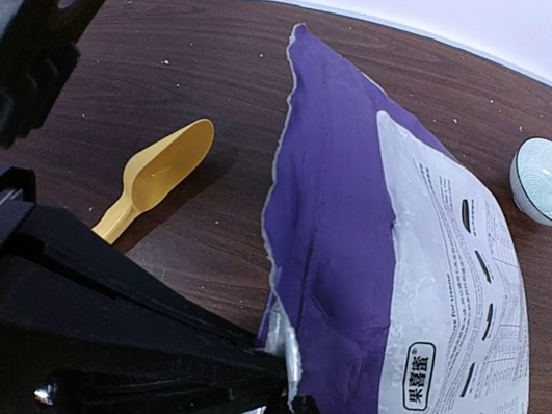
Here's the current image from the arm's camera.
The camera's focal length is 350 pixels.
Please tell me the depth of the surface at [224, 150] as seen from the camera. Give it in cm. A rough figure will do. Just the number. 41
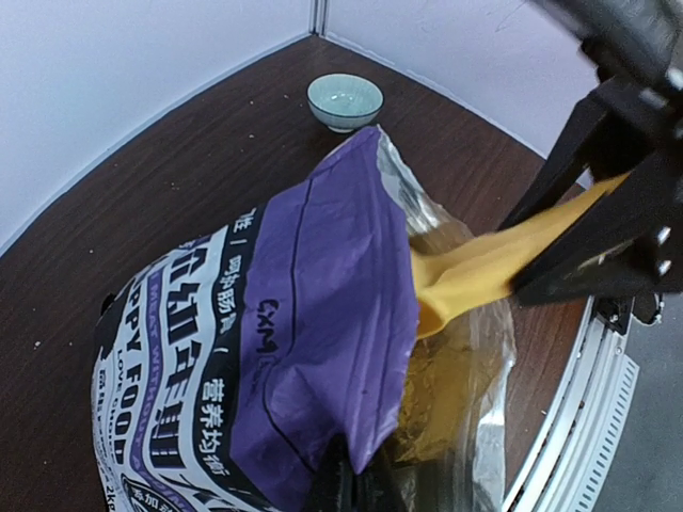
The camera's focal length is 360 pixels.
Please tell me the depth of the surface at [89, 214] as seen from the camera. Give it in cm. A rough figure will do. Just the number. 40
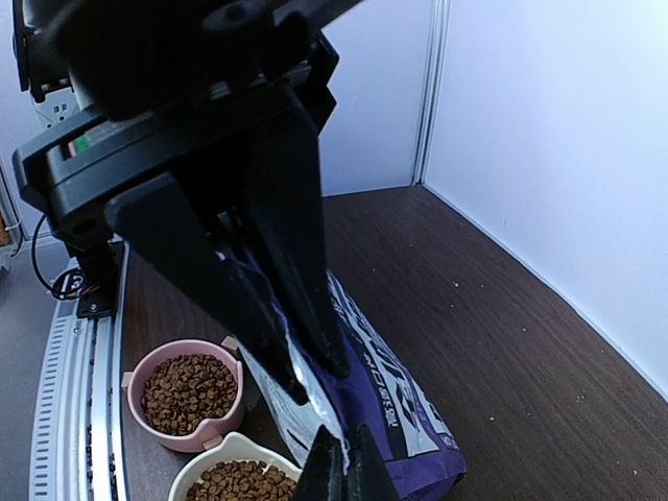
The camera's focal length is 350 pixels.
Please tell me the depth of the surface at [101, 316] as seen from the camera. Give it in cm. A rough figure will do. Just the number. 44
